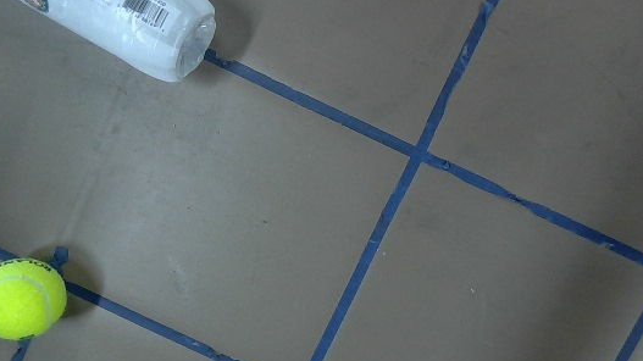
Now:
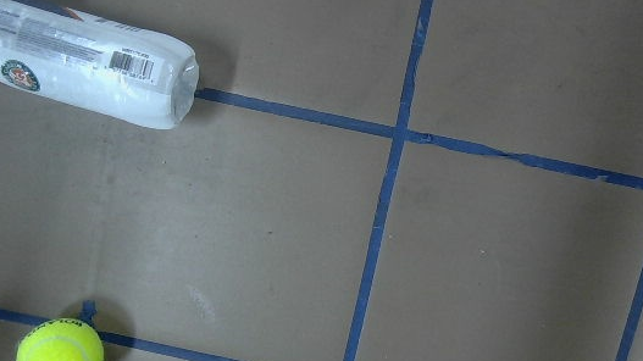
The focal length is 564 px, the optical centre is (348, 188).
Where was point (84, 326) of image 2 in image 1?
[53, 272]
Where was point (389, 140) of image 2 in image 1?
[406, 158]
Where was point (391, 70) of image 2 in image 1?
[425, 88]
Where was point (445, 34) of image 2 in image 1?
[488, 66]
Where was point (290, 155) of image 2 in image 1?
[304, 149]
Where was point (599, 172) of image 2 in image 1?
[605, 239]
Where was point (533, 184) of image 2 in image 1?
[538, 235]
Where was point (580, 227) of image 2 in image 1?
[573, 288]
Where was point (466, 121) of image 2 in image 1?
[487, 157]
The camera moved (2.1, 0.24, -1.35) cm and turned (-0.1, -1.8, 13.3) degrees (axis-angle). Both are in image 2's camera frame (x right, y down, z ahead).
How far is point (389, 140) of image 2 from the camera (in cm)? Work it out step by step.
In image 1: (406, 158)
Lens distortion: small
Corrected for the turn = (406, 158) rotated by (0.1, 1.8, -13.3) degrees = (415, 142)
Shift in x = 415 − 389 = 26 px
Pixels from centre = 415 − 348 = 67 px
Depth = (focal length × move right − pixels from centre × move ahead) / shift = (564 × 2.1 − 67 × (-1.35)) / 26 = (1184.4 − (-90.45)) / 26 = 1274.85 / 26 = 49.0 cm
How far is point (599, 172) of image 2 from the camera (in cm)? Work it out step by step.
In image 1: (605, 239)
Lens distortion: small
Corrected for the turn = (605, 239) rotated by (0.1, 1.8, -13.3) degrees = (631, 175)
Shift in x = 631 − 599 = 32 px
Pixels from centre = 631 − 348 = 283 px
Depth = (focal length × move right − pixels from centre × move ahead) / shift = (564 × 2.1 − 283 × (-1.35)) / 32 = (1184.4 − (-382.05)) / 32 = 1566.45 / 32 = 49.0 cm
